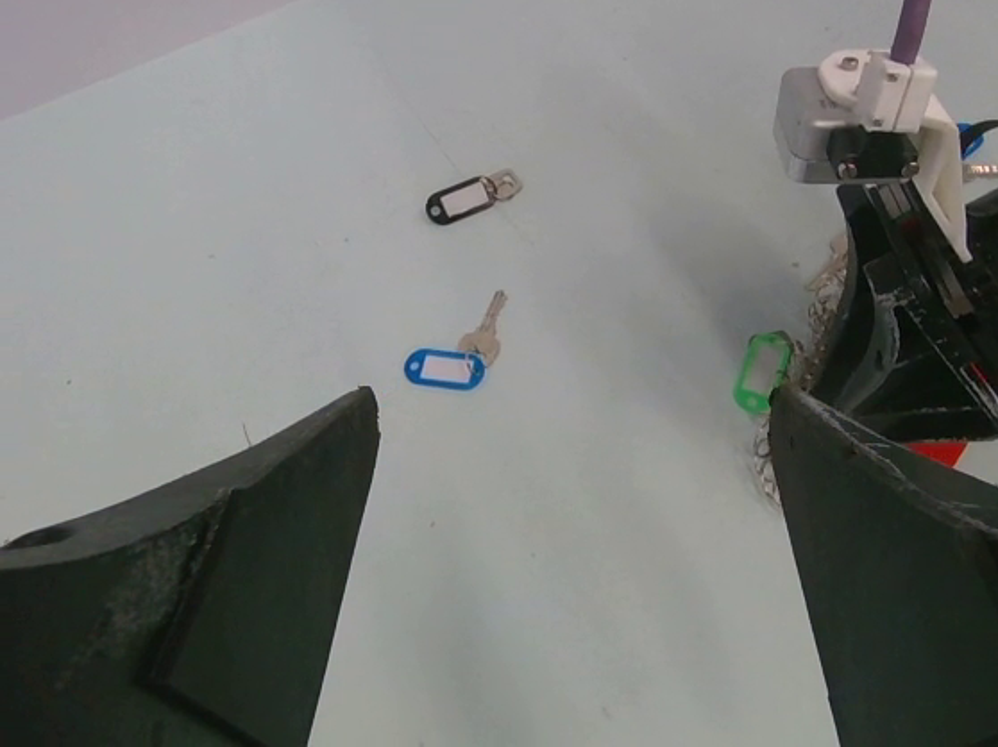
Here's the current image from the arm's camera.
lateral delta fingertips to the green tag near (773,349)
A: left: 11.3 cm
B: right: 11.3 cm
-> B: right: 11.3 cm
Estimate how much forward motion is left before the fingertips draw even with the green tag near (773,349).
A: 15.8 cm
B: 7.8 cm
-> A: 15.8 cm
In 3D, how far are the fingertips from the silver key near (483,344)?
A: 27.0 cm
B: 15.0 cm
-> A: 27.0 cm
